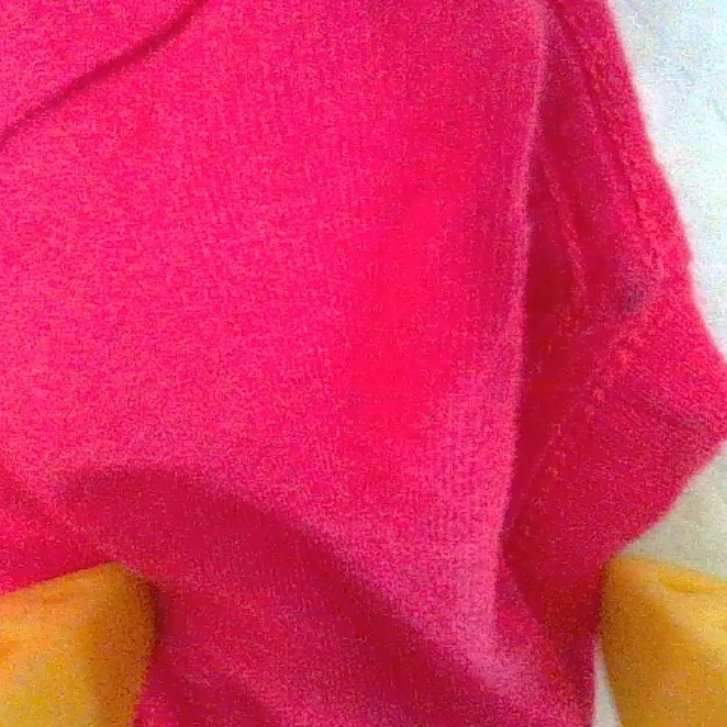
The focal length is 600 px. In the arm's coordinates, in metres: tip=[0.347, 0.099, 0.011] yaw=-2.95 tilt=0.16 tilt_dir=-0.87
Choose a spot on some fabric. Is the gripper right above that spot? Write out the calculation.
Fabric: pixel (287, 306)
Going straight down, the gripper lands at: (369, 590)
Gap right in the picture ≈ -0.009 m
Gap up in the picture ≈ 0.046 m
Picture right, in the arm's axes = (cos(yaw), sin(yaw)) = (cos(-2.95), sin(-2.95)) = (-0.982, -0.190)
Picture up, in the arm's axes = (-sin(yaw), cos(yaw)) = (0.190, -0.982)
Move = gap right × picture right + gap up × picture up = -0.009 × (-0.982, -0.190) + 0.046 × (0.190, -0.982) = (0.018, -0.043) m
Goal = tip + move = (0.347, 0.099) + (0.018, -0.043) = (0.365, 0.056) m
Length of the move = √(0.018² + (-0.043)²) = 0.047 m
Lined up (within 0.02 m)? 0.047 ≥ 0.02, so no
